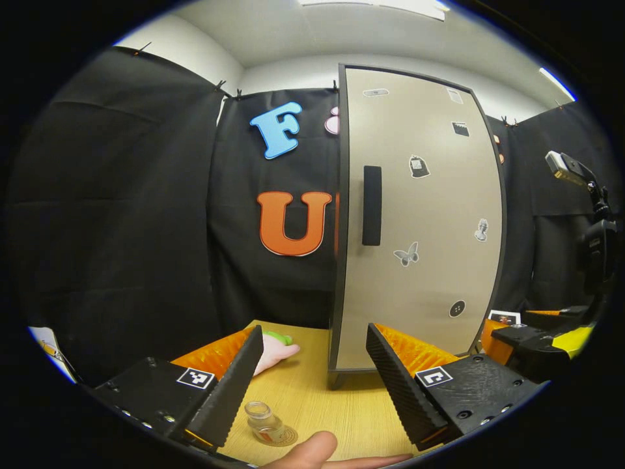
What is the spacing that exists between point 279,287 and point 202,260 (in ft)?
1.159

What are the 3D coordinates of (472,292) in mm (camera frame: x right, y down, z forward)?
(323, 133, 310)

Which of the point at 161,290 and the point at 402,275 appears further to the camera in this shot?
the point at 161,290

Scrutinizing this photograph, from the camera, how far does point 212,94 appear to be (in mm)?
715

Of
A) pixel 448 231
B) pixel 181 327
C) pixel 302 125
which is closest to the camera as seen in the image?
pixel 448 231

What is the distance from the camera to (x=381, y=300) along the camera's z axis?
32.8 cm

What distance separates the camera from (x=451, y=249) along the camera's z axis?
313 mm

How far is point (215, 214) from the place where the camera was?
80.9cm

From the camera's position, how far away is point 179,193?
67.0 centimetres

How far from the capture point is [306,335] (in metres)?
0.691

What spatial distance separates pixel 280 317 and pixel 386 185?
73.1cm

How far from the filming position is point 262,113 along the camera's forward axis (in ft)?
2.746

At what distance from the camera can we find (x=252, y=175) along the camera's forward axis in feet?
2.709

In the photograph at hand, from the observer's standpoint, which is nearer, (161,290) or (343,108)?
(343,108)

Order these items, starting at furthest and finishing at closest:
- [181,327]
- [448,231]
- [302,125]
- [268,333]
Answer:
[302,125]
[181,327]
[268,333]
[448,231]

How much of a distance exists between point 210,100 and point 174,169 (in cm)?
47.0

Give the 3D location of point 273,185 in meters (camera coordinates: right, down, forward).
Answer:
(-0.161, -0.224, 0.807)

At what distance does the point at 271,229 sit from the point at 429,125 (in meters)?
0.653

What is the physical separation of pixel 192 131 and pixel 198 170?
21.4 cm

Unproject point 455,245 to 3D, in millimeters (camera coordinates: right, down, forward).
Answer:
(261, 23, 312)

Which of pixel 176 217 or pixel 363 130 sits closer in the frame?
pixel 363 130

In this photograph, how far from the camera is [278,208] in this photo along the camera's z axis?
78.3 cm

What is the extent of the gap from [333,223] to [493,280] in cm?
56.0
